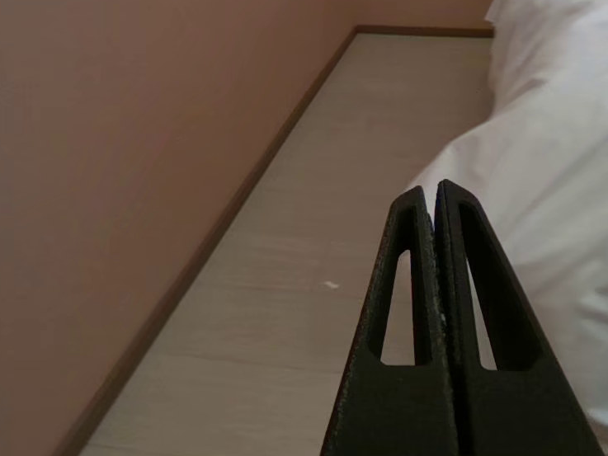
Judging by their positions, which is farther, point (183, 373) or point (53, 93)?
point (183, 373)

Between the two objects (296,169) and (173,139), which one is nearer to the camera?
(173,139)

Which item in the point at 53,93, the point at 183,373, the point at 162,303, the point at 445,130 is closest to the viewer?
the point at 53,93

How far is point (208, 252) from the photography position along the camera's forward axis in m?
1.313

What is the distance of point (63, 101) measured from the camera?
0.835 metres

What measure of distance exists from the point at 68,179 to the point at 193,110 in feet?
1.383

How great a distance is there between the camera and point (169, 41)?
1.105 m

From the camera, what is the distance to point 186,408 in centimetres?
95.1

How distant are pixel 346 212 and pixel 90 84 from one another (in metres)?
0.726

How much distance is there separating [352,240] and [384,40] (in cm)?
184.0

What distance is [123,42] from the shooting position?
0.962 m

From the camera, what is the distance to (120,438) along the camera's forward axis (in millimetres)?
921

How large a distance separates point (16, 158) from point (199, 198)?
1.740 ft

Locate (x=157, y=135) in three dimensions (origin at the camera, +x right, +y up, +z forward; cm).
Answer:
(-27.8, 18.0, 108.8)

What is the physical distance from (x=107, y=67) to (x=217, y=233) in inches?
20.72

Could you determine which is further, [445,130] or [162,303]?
[445,130]

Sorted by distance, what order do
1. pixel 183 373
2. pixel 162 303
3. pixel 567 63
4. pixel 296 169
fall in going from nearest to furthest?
pixel 567 63
pixel 183 373
pixel 162 303
pixel 296 169

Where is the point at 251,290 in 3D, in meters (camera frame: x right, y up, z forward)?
(-0.109, -0.136, 1.198)

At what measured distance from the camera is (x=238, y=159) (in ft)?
4.849

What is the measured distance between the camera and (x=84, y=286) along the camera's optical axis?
91.0cm

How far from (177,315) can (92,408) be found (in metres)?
0.265

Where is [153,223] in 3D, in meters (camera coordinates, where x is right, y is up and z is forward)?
(-0.285, 0.009, 1.088)

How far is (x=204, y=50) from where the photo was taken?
48.93 inches
